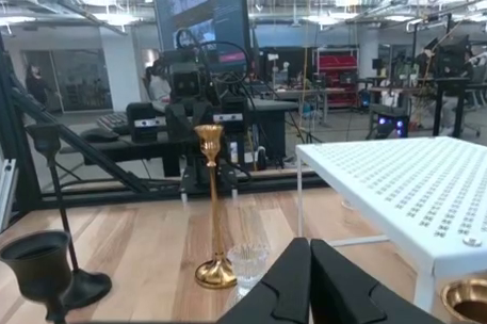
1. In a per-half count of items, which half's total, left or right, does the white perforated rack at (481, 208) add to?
Right.
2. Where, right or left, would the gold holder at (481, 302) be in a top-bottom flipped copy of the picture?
Right.
